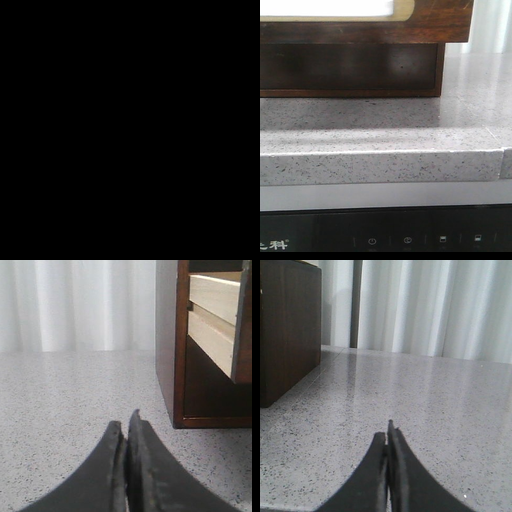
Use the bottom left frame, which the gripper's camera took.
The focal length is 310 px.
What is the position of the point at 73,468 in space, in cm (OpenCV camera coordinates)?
(-5.0, 7.9, 30.5)

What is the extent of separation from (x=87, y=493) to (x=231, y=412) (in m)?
0.33

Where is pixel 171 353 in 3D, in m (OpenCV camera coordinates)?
(0.055, -0.039, 0.372)

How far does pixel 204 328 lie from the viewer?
0.27 m

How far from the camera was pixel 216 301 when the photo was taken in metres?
0.23

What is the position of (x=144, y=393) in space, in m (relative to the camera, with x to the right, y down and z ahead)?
(0.030, 0.012, 0.491)

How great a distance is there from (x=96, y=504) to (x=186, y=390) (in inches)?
12.17

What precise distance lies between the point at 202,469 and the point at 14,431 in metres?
0.23

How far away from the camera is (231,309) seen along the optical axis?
0.20 metres

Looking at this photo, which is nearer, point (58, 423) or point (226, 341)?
point (226, 341)

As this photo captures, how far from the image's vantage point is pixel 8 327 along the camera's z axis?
775mm

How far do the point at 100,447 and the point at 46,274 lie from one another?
71.3 cm

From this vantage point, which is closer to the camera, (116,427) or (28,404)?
(116,427)

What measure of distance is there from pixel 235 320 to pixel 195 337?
4.55 inches

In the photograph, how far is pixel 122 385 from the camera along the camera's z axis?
0.53m

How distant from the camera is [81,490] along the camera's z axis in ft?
0.23

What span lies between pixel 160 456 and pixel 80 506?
0.03 metres

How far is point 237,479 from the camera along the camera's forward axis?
0.933 ft

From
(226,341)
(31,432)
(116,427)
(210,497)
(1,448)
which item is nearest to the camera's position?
(210,497)

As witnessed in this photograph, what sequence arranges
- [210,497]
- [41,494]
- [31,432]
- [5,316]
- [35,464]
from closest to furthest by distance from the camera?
[210,497] → [41,494] → [35,464] → [31,432] → [5,316]

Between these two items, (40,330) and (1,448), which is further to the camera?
(40,330)

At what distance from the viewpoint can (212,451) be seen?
12.88 inches

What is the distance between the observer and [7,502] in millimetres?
265
